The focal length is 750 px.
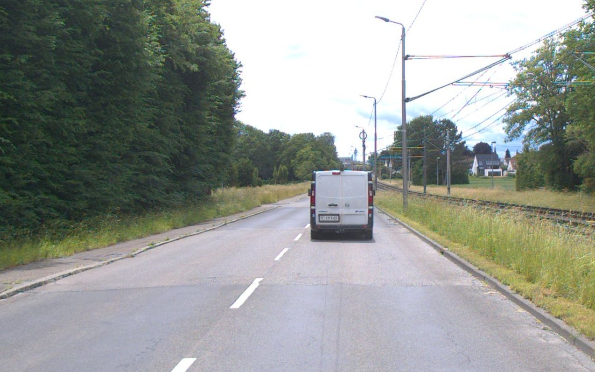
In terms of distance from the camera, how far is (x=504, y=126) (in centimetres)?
7733

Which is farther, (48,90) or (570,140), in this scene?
(570,140)

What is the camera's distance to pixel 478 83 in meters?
34.6

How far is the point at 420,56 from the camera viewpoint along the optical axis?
3497cm

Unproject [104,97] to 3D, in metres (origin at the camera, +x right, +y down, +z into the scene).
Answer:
(-6.86, -3.03, 27.73)

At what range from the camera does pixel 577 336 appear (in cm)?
744

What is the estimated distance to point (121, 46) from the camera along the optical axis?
88.8ft

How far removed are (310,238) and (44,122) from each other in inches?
331

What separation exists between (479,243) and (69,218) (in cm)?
1640

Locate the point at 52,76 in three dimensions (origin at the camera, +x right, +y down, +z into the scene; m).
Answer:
(-7.22, -3.10, 23.11)

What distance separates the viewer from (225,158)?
53.8 metres

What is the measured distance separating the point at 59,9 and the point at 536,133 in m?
64.0

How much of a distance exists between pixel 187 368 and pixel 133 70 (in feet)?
79.0

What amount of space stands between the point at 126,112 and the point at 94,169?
2.33 m

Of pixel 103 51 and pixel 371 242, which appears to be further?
pixel 103 51

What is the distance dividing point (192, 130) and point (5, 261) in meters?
25.1

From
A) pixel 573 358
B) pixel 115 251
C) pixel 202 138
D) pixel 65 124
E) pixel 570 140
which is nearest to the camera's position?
pixel 573 358

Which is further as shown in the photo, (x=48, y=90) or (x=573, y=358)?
(x=48, y=90)

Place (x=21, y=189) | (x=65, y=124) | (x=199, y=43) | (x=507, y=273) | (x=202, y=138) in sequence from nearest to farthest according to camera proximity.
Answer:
(x=507, y=273) → (x=21, y=189) → (x=65, y=124) → (x=199, y=43) → (x=202, y=138)

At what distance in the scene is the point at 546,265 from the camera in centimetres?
1126

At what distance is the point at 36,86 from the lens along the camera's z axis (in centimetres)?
2026

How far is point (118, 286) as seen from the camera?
1222cm

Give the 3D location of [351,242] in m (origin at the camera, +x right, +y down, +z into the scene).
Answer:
(1.46, 1.45, 20.22)
